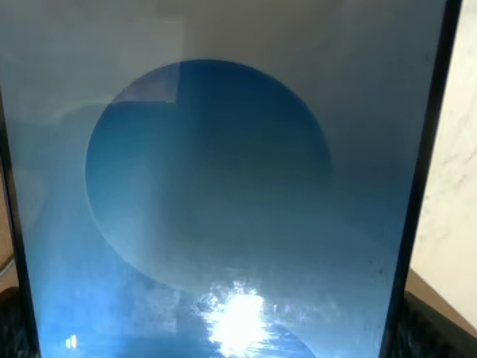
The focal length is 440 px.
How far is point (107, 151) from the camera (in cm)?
7.2
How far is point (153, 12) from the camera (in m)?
0.06
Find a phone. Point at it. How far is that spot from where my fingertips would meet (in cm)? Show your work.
Where the fingertips would meet: at (208, 314), depth ~ 9.5 cm
Phone: at (216, 47), depth ~ 6.6 cm
Forward = object depth - fingertip depth = 6.6 - 9.5 = -2.9 cm
Right of the fingertips ~ 0.2 cm
Down from the fingertips ~ -5.0 cm
Total distance = sqrt(forward**2 + right**2 + down**2) = sqrt((-2.9)**2 + 0.2**2 + (-5.0)**2) = 5.8 cm
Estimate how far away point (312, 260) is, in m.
0.08
